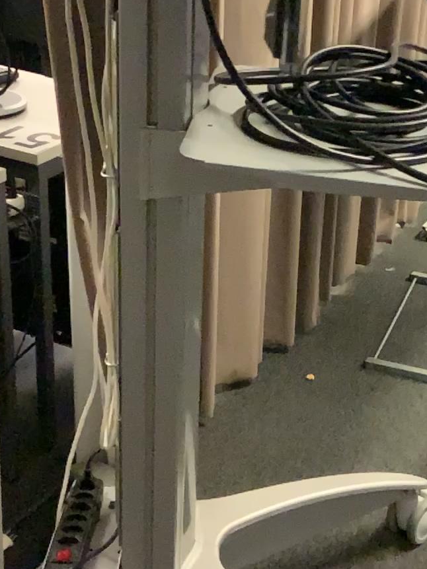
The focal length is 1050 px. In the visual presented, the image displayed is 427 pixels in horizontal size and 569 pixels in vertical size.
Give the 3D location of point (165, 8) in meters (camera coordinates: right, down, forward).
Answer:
(-0.06, -0.35, 1.32)

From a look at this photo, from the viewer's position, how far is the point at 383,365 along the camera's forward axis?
2.84 meters

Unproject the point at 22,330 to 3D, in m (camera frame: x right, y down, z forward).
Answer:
(-0.44, 0.11, 2.45)

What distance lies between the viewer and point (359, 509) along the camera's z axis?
6.95ft

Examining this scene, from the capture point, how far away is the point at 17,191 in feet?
6.71

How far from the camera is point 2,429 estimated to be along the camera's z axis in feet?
8.08

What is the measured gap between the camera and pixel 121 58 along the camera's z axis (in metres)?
1.34

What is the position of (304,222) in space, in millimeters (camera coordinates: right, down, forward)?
(249, -171, 2869)

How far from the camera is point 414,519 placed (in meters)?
2.20

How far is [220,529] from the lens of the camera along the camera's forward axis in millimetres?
1894

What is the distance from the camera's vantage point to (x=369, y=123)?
139cm

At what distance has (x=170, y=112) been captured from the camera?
138 cm
